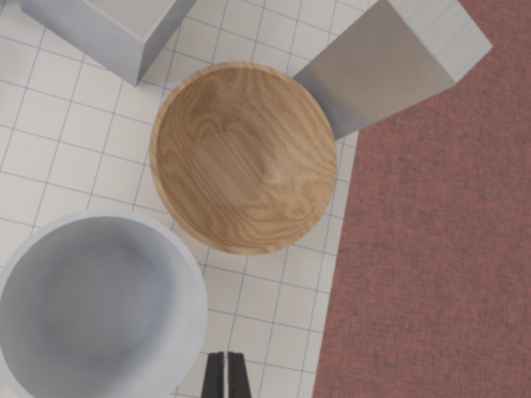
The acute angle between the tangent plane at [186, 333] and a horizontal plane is 82°.
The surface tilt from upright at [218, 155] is 90°.
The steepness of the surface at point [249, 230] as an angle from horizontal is 53°.
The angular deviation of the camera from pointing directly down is 21°.
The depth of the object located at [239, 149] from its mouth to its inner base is 52 millimetres.
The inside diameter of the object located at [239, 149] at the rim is 132 millimetres.
